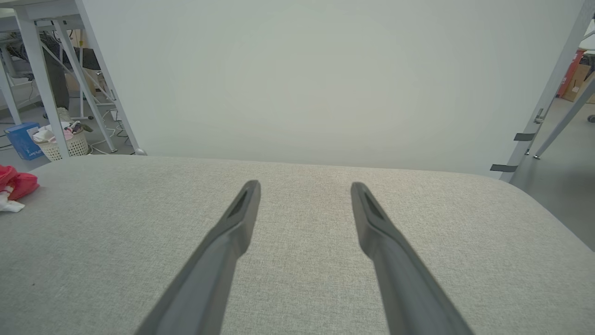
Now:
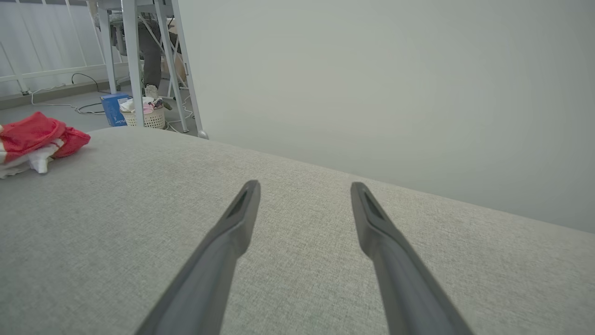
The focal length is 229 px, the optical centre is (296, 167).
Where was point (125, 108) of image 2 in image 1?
[40, 138]
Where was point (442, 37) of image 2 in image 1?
[313, 60]
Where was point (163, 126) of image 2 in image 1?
[87, 150]
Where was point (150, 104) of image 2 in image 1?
[67, 129]
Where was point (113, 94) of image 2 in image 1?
[19, 124]
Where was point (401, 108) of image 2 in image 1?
[299, 109]
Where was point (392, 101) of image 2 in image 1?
[292, 104]
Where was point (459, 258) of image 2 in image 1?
[322, 193]
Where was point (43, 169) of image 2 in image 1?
[25, 204]
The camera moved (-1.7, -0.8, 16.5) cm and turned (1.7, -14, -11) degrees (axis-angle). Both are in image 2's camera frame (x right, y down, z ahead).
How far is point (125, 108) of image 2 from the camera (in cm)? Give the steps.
In image 1: (40, 138)
Lens distortion: too large to triangulate
Depth ≈ 128.0 cm
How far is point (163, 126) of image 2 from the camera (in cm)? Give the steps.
In image 1: (87, 150)
Lens distortion: too large to triangulate
Depth ≈ 143.9 cm
